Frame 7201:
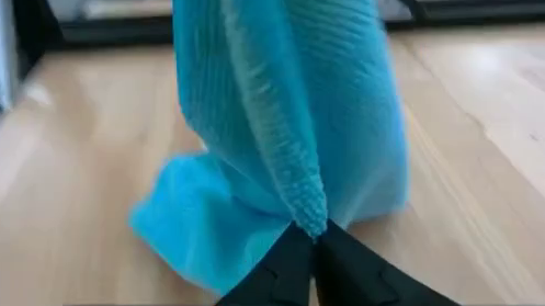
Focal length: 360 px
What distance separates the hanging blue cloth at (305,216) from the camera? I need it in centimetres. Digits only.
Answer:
10.2
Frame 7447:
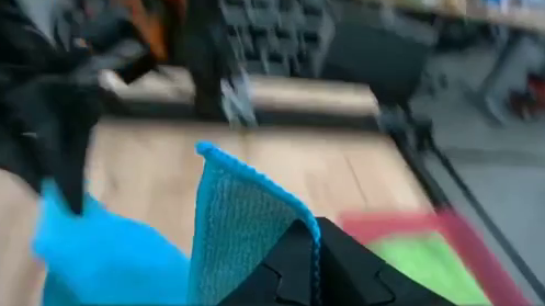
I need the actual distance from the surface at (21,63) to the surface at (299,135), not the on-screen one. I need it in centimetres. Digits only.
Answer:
49.2
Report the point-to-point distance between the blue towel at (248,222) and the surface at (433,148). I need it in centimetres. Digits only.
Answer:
246.6
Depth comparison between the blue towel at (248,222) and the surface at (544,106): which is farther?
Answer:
surface at (544,106)
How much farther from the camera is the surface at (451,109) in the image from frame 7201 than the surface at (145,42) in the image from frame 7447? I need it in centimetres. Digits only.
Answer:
7.9
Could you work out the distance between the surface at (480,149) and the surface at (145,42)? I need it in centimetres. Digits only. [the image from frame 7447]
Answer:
265.4
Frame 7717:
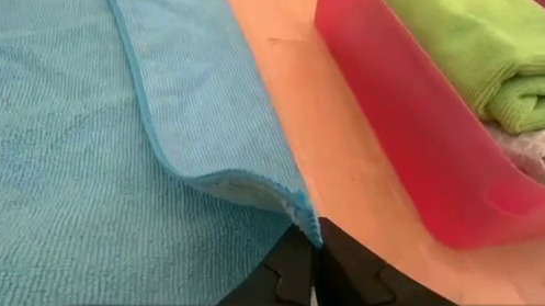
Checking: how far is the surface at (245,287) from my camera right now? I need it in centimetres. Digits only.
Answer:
6.3
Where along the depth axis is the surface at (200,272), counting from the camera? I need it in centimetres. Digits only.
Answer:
14.3
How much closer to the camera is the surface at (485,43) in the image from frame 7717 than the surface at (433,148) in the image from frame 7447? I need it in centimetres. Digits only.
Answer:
213.6
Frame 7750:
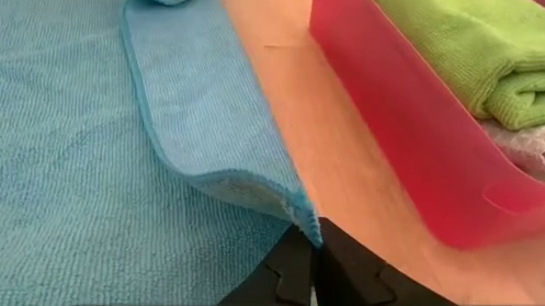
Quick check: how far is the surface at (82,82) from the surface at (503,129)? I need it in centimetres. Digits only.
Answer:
24.4
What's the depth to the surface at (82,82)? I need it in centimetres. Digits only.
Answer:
22.3
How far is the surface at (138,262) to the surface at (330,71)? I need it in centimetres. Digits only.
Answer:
20.2
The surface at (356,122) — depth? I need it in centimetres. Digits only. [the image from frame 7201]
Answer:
12.2
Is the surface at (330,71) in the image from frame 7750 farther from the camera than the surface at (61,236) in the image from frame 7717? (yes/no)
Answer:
yes
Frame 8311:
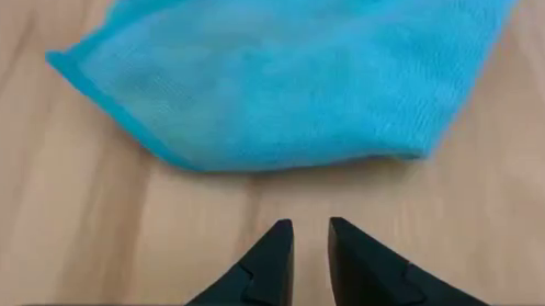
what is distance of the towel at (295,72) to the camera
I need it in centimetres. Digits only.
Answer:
13.8
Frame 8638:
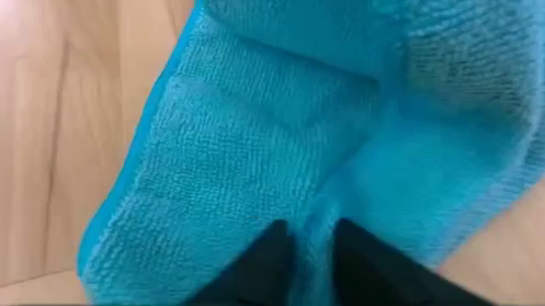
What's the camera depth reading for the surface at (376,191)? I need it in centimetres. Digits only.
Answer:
10.6
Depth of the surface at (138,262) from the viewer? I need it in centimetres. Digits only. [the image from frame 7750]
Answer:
14.7
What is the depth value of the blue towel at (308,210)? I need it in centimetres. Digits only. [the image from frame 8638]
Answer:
11.0
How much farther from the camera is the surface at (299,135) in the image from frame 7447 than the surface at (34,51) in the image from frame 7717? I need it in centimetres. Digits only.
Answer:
44.8
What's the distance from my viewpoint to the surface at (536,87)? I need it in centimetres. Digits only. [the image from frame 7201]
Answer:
35.4
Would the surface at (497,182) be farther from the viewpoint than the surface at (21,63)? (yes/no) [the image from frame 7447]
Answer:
yes
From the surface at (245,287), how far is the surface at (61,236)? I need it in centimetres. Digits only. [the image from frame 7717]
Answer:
11.4
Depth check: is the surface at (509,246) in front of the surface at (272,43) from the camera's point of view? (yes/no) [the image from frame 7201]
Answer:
no
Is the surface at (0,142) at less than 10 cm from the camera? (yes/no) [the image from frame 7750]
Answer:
no
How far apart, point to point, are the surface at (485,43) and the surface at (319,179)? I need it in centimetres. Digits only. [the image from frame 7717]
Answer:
11.4
